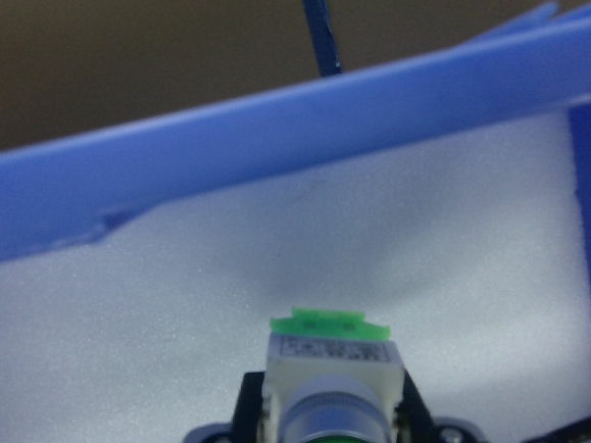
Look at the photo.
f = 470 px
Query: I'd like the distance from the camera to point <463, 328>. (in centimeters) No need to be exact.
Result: Roughly 21 cm from the viewpoint.
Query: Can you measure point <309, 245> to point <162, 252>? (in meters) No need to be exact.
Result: Straight line: 0.06 m.
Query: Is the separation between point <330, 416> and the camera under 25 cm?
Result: Yep.
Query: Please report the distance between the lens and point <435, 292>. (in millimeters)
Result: It's roughly 206 mm from the lens.
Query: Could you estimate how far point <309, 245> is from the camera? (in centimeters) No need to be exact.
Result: Approximately 20 cm.
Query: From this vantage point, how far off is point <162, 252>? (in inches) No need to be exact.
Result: It's 8 in away.
